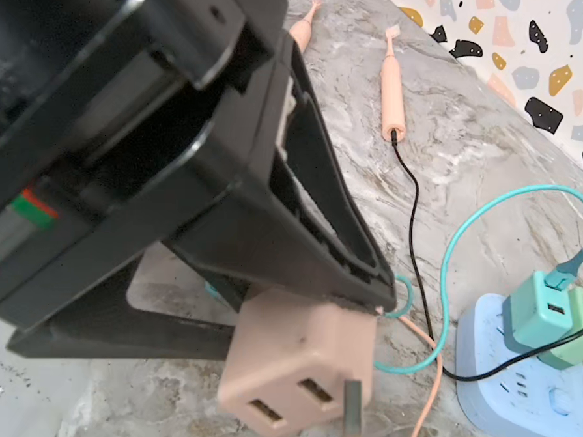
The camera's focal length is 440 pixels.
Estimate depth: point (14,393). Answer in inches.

Around 9.6 in.

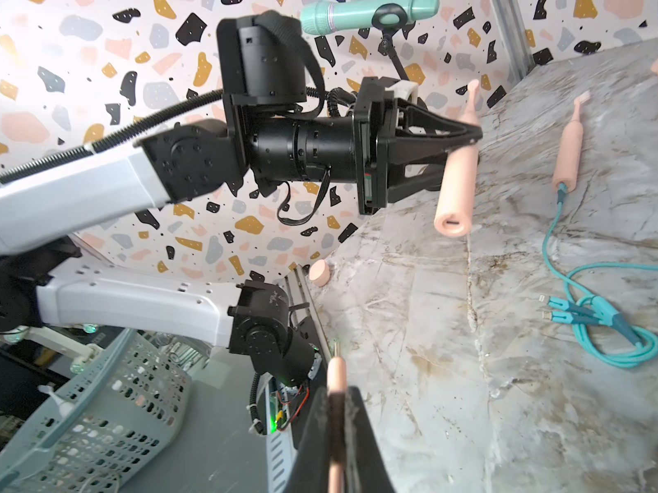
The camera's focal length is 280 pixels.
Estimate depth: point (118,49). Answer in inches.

Around 20.0 in.

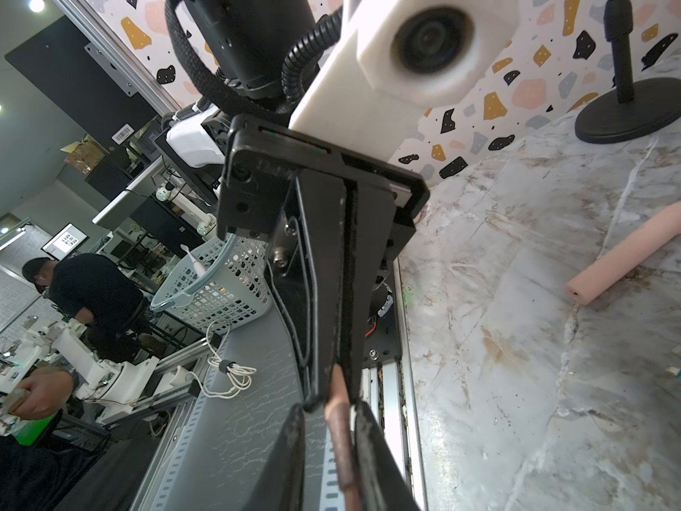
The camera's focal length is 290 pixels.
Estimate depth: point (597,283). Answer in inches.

Around 11.5 in.

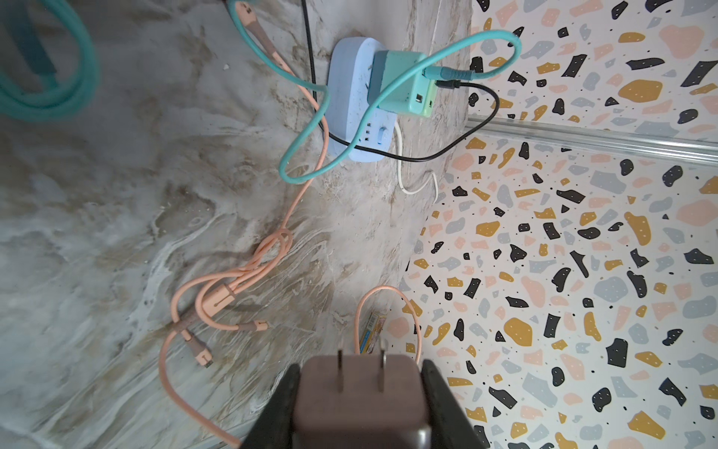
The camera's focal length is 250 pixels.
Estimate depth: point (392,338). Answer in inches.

Around 27.9 in.

